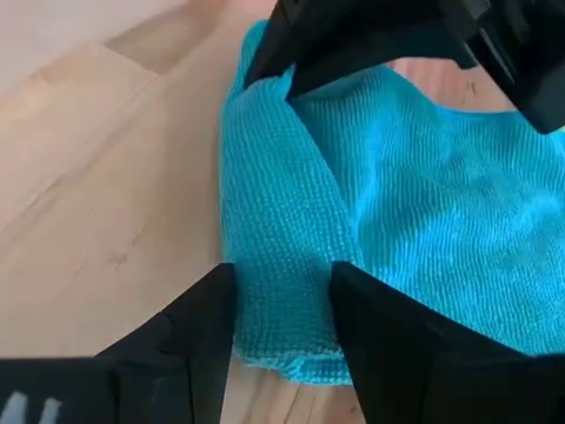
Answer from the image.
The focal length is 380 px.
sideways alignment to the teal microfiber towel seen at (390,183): right: 0.045 m
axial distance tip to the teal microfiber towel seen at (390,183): 0.052 m
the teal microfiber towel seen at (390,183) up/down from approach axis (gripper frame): up: 0.013 m
